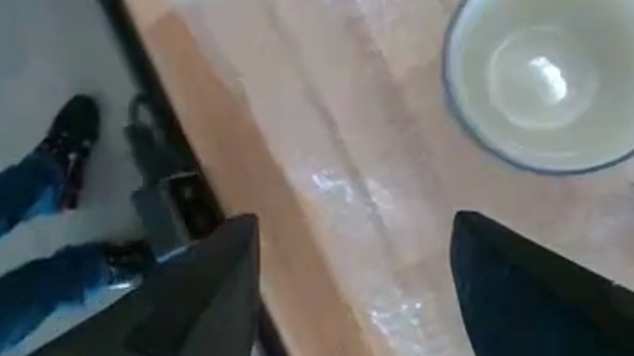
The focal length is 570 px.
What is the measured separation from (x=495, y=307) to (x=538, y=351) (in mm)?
12

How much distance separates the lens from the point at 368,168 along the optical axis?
13.51 inches

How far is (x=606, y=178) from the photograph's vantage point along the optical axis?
0.303 metres

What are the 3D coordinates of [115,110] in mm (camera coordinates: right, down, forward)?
(-471, -159, 1322)

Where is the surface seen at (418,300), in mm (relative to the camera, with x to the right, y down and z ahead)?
(60, 72, 342)

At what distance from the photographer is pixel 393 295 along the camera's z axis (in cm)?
34.6

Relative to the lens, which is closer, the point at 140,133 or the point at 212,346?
the point at 212,346

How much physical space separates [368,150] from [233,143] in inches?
3.54

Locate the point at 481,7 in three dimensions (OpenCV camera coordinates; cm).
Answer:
(8.8, -9.1, 30.2)

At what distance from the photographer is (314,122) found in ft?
1.152

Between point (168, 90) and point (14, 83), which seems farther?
point (14, 83)

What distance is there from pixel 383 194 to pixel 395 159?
22 mm

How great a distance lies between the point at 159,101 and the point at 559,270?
341 millimetres

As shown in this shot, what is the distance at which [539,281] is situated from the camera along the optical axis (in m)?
0.077

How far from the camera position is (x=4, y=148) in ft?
4.692

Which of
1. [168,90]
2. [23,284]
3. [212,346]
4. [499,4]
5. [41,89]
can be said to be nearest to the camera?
[212,346]

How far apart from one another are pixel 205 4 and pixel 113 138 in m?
1.044

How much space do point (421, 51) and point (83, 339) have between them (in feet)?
0.958

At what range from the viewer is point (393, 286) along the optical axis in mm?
346

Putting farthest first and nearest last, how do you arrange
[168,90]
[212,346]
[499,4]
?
1. [168,90]
2. [499,4]
3. [212,346]

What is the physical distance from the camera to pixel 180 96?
37.9cm

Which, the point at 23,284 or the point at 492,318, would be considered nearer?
the point at 492,318

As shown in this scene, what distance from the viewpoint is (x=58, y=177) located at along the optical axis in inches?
49.95
